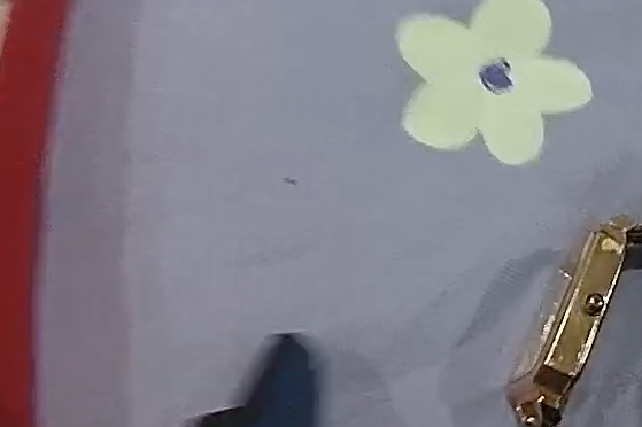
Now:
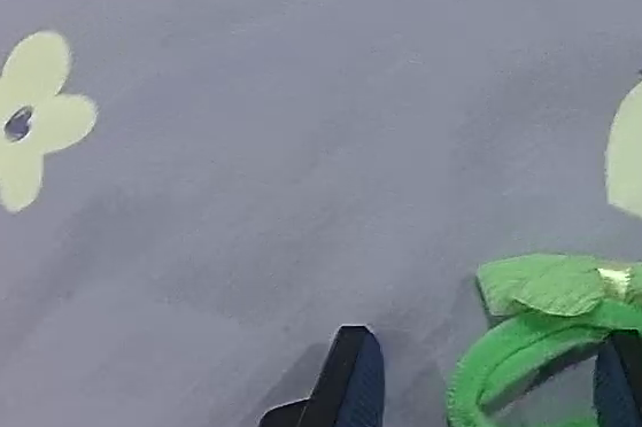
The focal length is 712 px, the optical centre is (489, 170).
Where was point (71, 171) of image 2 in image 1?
[573, 134]
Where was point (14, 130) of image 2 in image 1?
[492, 81]
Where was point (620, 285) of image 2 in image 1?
out of view
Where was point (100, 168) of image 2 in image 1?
[602, 135]
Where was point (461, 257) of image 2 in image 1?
out of view
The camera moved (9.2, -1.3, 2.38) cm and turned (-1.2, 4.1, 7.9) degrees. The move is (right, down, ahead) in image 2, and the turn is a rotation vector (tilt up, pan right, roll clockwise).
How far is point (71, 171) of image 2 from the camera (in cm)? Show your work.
Match in image 1: (573, 134)
Lens distortion: too large to triangulate
Estimated depth ≈ 12.9 cm
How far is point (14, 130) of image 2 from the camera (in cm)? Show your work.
Match in image 1: (492, 81)
Lens distortion: too large to triangulate
Estimated depth ≈ 13.1 cm
